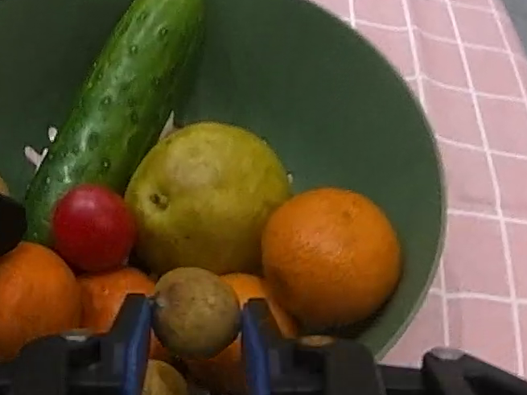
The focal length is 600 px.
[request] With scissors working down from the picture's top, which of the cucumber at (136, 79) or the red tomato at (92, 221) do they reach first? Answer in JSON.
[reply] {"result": "the cucumber"}
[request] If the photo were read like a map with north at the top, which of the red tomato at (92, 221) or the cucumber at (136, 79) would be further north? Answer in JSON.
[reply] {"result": "the cucumber"}
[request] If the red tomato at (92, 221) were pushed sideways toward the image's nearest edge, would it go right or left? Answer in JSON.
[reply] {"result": "left"}
